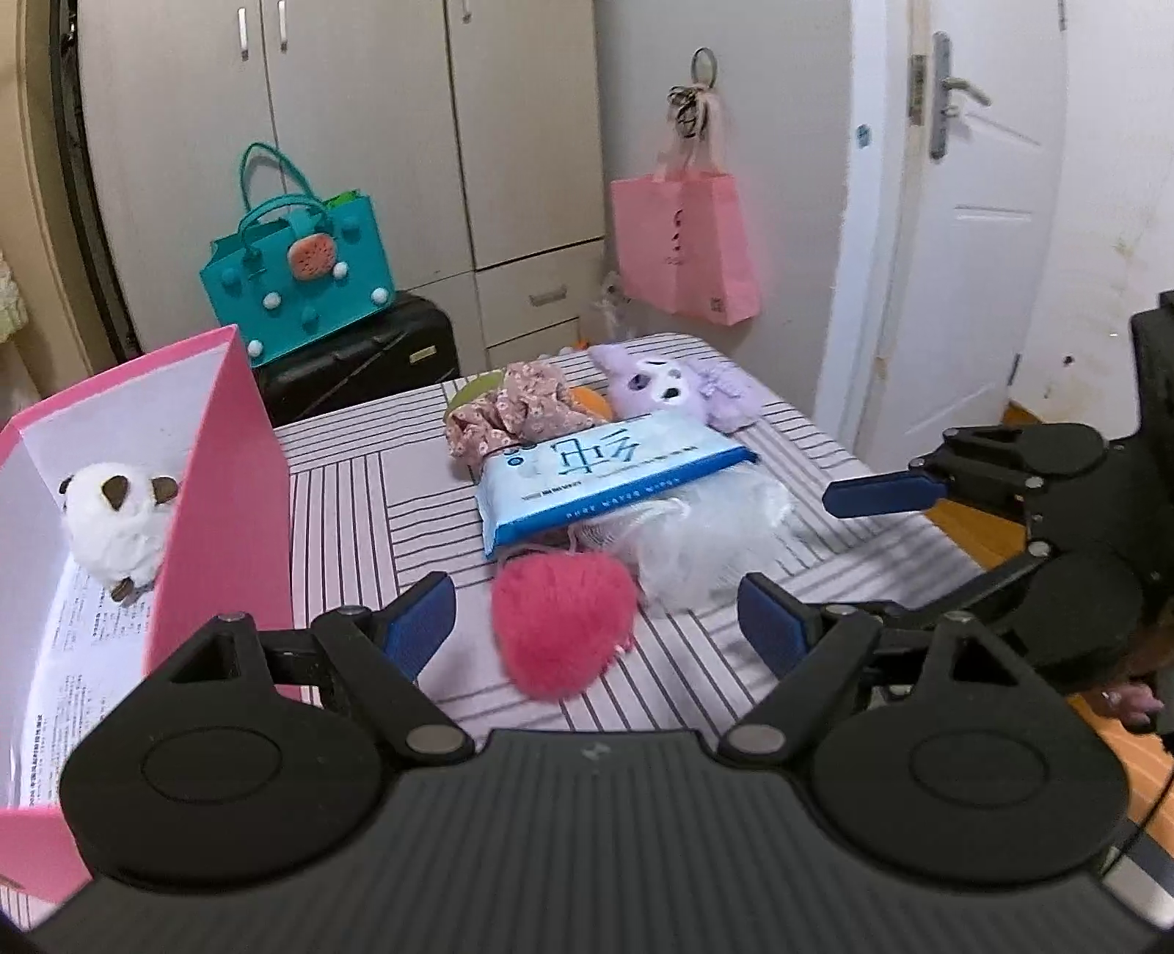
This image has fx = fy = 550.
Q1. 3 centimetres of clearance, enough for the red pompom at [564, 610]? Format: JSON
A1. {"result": false}

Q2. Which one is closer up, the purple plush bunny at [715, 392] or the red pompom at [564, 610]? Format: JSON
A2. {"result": "red pompom"}

